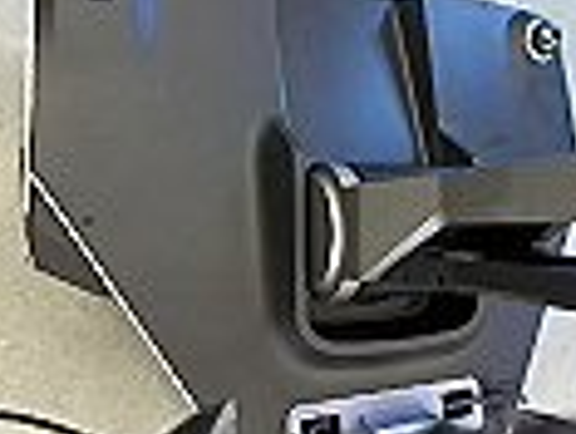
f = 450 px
Give me the direct distance from the surface at (105, 224) to the surface at (258, 283). Measure in millimeters.
It comes to 141 millimeters.
Give me the direct distance from the surface at (81, 352) to the surface at (455, 91). Measure in millimeters.
It comes to 630 millimeters.
Give me the direct distance from the surface at (499, 46) to the surface at (499, 426). Measure in millimeters.
It comes to 461 millimeters.
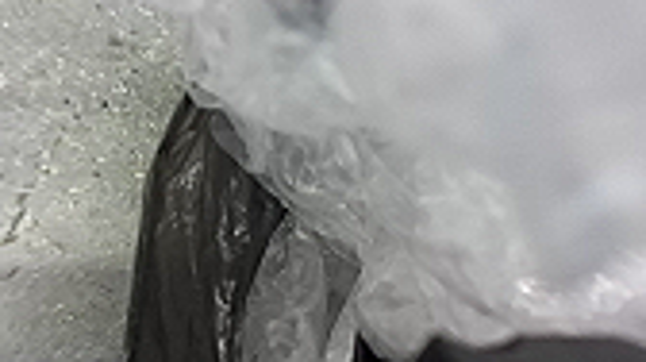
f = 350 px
Give me the direct distance from the surface at (9, 225) to the surface at (28, 117). Measure in millimeters.
It comes to 51 millimeters.
Give me the direct distance from the surface at (59, 121) to the surface at (90, 279). Measure in millimeters.
It comes to 82 millimeters.
Give me the direct distance from the surface at (167, 144) to the surface at (63, 28). Measure in millimeters.
It comes to 67 millimeters.
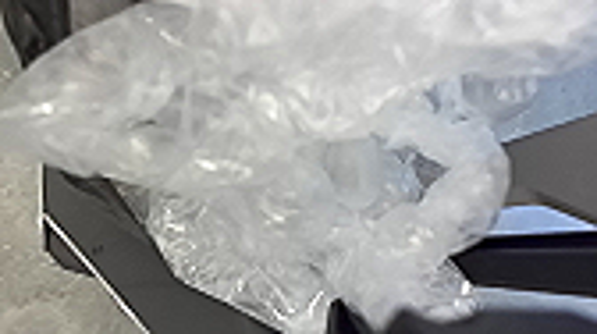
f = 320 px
Give me the direct distance from the surface at (115, 268) to the surface at (5, 165). Measure in millimeters.
It comes to 404 millimeters.
Give me the direct distance from the surface at (282, 271) to the surface at (588, 271). Measure in millimeters.
It comes to 131 millimeters.
Give me the direct distance from the surface at (30, 296) to the surface at (413, 303). Measure in millimeters.
It comes to 738 millimeters.
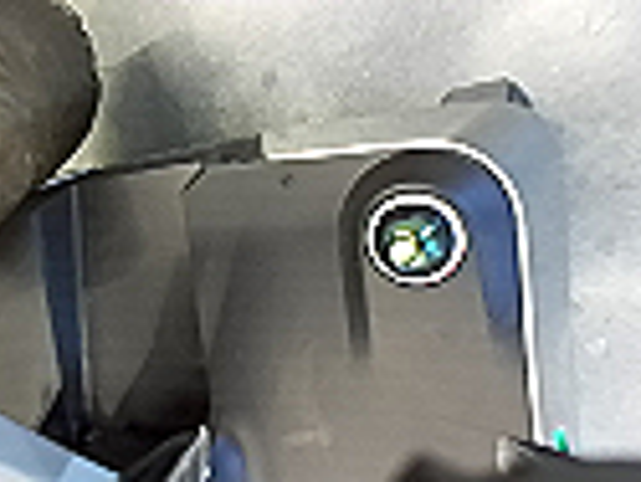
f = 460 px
Give me the direct distance from the surface at (592, 115) to the surface at (53, 110). Measure in millimeters.
It comes to 511 millimeters.
Give me the direct distance from the surface at (382, 402) to the surface at (484, 192). Measure in millimeters.
It comes to 142 millimeters.
Give me the direct distance from the surface at (38, 23) to the surface at (438, 361). Measure in millimeters.
It comes to 468 millimeters.
